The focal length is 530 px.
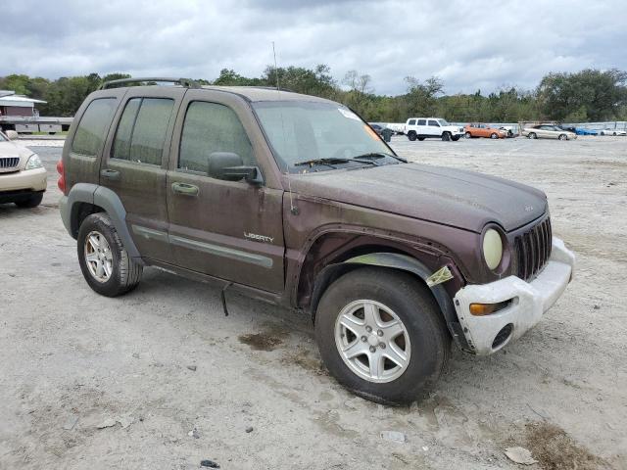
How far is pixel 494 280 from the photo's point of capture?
2945mm

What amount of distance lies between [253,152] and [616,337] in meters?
3.21

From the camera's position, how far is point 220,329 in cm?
442

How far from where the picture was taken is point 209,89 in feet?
13.6

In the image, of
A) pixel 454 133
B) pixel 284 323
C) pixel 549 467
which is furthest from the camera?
pixel 454 133

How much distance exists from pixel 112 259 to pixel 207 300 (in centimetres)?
94

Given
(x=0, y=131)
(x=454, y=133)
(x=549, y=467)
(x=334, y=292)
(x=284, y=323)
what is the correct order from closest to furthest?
1. (x=549, y=467)
2. (x=334, y=292)
3. (x=284, y=323)
4. (x=0, y=131)
5. (x=454, y=133)

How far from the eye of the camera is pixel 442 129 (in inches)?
1729

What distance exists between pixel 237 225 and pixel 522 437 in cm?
224

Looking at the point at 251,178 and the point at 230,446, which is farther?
the point at 251,178

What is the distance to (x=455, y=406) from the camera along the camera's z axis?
10.8 feet

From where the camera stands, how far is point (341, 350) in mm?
3373

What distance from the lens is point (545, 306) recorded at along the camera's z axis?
127 inches

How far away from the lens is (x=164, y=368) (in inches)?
147

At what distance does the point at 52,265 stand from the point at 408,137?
42978 mm

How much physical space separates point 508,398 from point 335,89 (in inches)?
2839

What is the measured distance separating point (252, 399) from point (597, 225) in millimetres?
7028

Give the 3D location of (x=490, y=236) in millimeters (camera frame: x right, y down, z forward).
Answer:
(986, 8, 2977)

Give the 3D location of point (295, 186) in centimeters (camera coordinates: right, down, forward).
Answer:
(-12, -32, 349)

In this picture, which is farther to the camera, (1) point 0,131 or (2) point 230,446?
(1) point 0,131

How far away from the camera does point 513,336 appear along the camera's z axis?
3045 millimetres

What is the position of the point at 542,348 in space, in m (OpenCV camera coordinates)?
(1.75, 0.87, 4.08)

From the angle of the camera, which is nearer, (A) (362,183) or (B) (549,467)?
(B) (549,467)
